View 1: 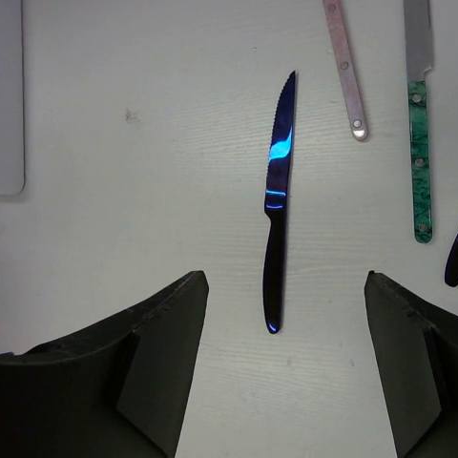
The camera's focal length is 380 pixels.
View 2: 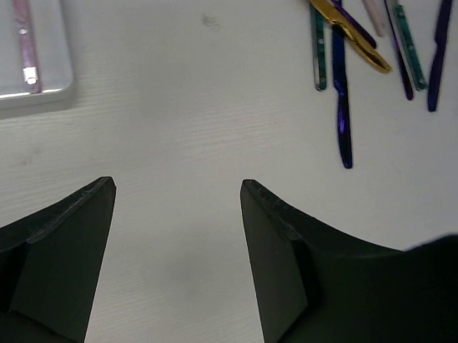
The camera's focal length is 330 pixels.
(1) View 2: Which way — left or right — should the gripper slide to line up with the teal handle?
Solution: right
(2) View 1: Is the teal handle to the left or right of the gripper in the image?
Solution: right
